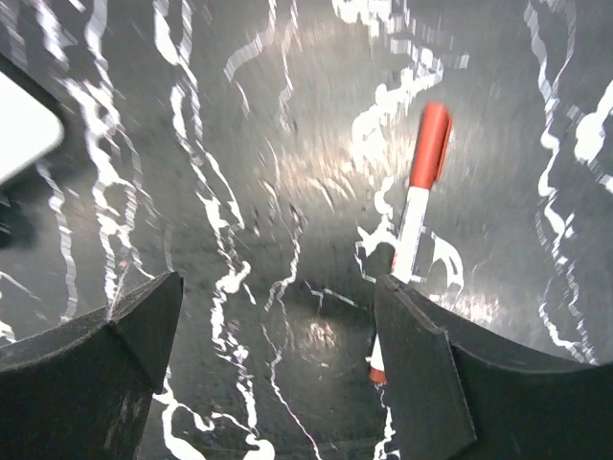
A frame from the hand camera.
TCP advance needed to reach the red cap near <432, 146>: 8.5 cm
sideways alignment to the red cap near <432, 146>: 7.7 cm to the right
